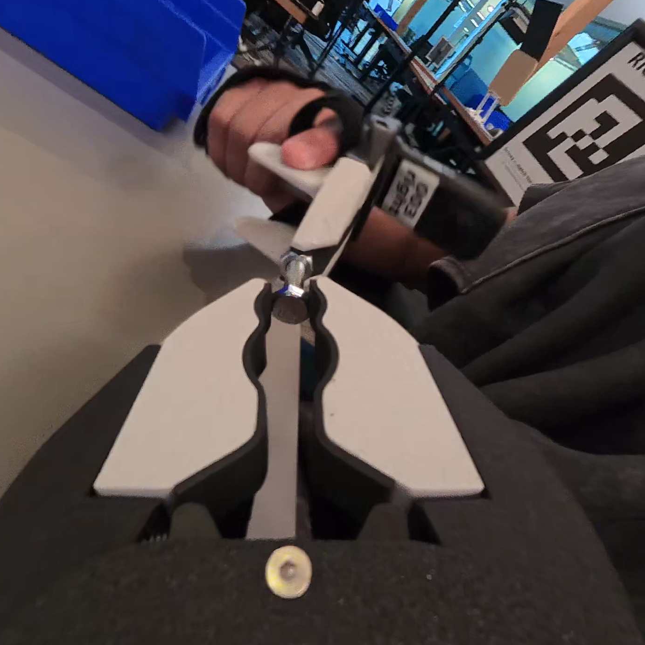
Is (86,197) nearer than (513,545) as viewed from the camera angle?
No

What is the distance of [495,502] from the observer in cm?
6.4

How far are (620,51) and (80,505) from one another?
919 mm

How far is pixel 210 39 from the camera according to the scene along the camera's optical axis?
1.452ft

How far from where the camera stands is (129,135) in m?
0.321

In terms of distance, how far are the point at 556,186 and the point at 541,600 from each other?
482mm

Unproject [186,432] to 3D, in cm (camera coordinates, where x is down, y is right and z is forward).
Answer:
(2.1, -2.6, 7.1)

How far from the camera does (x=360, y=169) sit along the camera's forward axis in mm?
171

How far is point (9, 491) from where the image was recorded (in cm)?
5.9

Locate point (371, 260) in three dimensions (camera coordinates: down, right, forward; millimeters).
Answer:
(-80, 60, 480)

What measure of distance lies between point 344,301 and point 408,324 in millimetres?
440

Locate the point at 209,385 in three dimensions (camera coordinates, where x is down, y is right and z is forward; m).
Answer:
(0.014, -0.025, 0.081)

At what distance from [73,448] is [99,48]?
370 mm

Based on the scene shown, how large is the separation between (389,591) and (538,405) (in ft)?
0.905

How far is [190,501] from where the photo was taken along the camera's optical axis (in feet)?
0.206

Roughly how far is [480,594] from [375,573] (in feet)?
0.043

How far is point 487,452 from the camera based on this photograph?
0.235 ft

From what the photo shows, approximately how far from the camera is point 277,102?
0.210m

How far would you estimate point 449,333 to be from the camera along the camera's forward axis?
38.2cm
